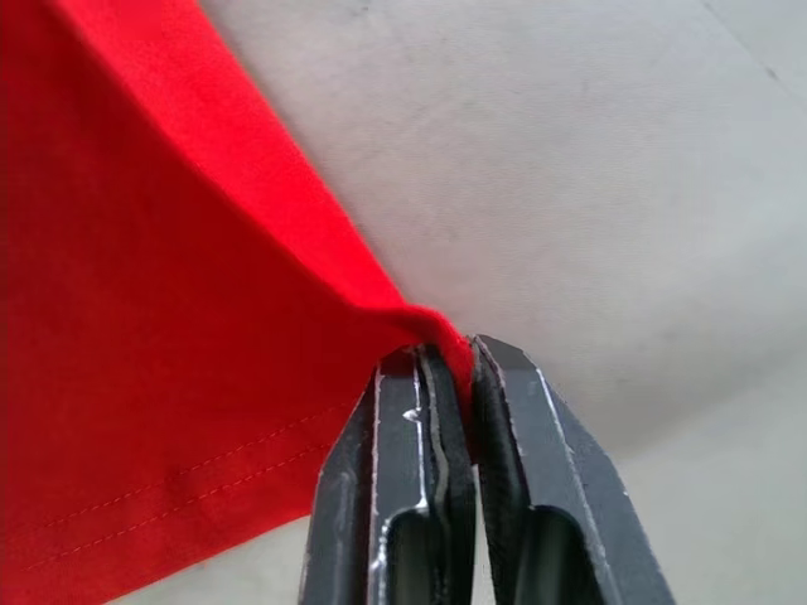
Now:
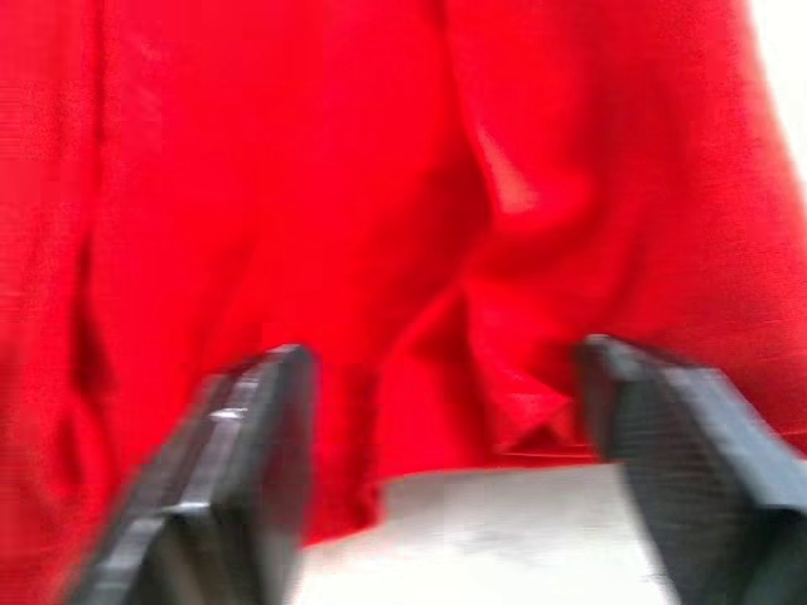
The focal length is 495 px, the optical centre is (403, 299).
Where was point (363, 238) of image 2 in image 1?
out of view
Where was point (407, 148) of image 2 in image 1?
out of view
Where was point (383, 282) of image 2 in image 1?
out of view
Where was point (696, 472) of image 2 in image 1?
on the gripper
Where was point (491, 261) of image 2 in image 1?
out of view
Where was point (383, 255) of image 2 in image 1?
out of view
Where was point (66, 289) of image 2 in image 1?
out of view
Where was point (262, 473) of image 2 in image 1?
on the gripper
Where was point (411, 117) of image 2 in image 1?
out of view
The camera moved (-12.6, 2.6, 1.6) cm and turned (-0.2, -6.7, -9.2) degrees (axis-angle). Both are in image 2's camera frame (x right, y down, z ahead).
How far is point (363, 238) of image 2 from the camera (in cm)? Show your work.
In image 1: out of view, so can't triangulate
Depth: about 10.8 cm
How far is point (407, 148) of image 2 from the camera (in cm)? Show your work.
In image 1: out of view, so can't triangulate
Depth: about 10.7 cm
